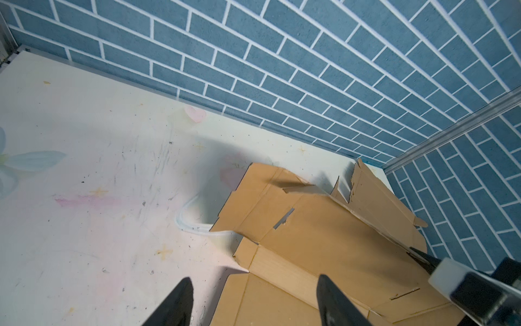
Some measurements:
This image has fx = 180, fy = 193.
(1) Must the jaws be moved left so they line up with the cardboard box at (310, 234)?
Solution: no
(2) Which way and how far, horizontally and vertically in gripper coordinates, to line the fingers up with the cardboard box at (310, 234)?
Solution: It's 95 mm right and 121 mm down in the gripper's frame.
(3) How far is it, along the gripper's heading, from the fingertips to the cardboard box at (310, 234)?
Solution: Looks like 162 mm.
